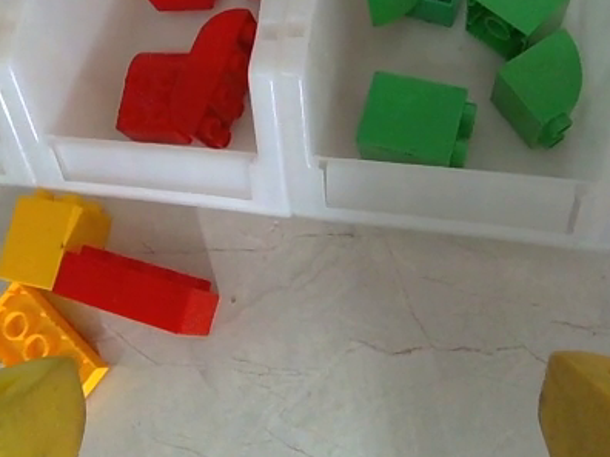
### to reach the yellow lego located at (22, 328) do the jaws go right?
no

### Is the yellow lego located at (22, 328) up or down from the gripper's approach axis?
down

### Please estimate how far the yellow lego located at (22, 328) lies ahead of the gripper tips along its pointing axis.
0.151 metres

